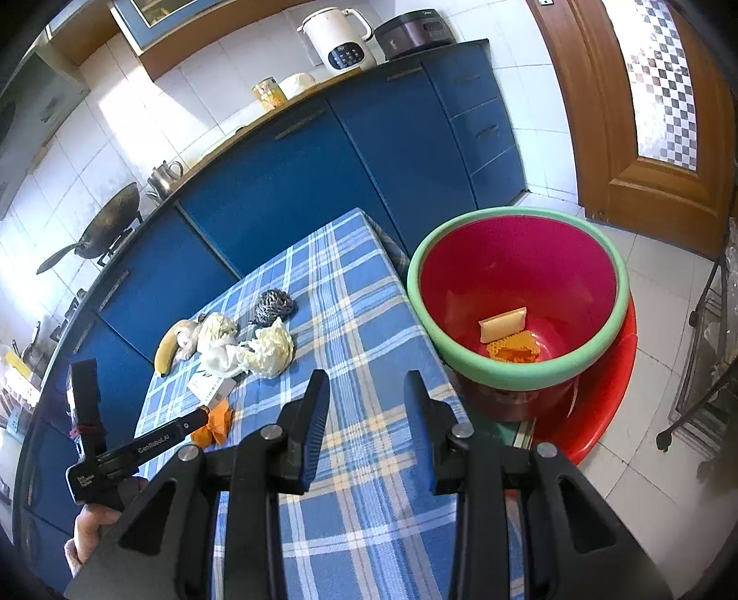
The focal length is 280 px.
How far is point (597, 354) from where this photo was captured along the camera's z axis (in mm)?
178

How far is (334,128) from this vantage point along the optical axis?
65.2cm

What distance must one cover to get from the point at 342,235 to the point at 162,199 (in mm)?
843

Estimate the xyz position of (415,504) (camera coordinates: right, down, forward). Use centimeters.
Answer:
(3.1, 12.8, 14.8)

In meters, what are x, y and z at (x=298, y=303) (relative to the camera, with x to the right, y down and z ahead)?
(-0.092, -0.002, 0.368)

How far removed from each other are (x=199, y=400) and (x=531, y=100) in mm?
1403

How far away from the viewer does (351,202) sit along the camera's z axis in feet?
2.545

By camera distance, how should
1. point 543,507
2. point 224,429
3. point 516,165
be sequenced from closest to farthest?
1. point 543,507
2. point 224,429
3. point 516,165

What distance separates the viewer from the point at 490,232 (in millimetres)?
359

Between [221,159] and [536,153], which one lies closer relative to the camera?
[221,159]

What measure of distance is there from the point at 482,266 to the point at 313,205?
503 mm

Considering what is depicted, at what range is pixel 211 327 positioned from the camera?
0.368 metres

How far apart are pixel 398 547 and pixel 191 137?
1300 mm

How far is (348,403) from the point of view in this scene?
0.229m

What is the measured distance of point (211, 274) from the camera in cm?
65.8

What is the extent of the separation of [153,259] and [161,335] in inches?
8.54

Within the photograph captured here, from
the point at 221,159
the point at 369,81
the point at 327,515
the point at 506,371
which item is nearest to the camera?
the point at 327,515

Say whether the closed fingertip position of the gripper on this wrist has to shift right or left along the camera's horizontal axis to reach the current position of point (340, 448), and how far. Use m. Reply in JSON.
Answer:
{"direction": "left", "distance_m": 0.022}

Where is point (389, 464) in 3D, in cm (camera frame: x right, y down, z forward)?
(1.6, 11.1, 17.6)

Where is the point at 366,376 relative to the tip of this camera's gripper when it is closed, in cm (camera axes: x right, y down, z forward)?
(-0.2, 2.5, 11.2)

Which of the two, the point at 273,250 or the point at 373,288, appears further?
the point at 273,250

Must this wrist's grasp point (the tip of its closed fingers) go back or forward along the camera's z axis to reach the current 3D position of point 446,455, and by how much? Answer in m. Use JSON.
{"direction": "back", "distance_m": 0.057}

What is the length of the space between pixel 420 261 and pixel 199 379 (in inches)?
13.07

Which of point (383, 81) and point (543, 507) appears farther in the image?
point (383, 81)

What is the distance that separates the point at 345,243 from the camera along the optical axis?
42.7 cm

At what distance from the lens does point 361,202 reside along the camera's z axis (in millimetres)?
791

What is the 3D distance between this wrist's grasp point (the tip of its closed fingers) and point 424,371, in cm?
9.9
